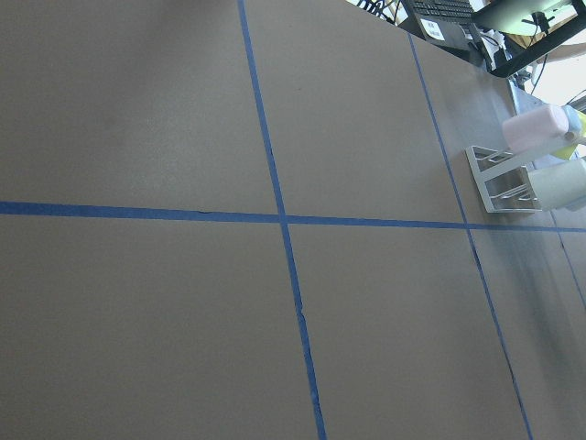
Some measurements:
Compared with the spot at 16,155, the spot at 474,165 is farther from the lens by 0.474 m.
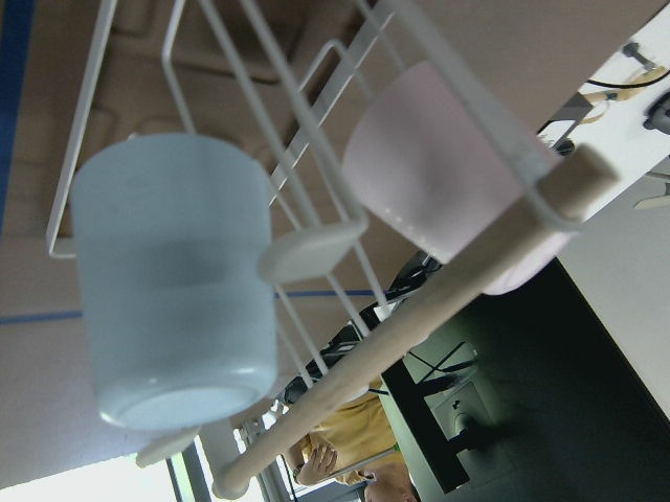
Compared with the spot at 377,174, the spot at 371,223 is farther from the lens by 0.253 m.
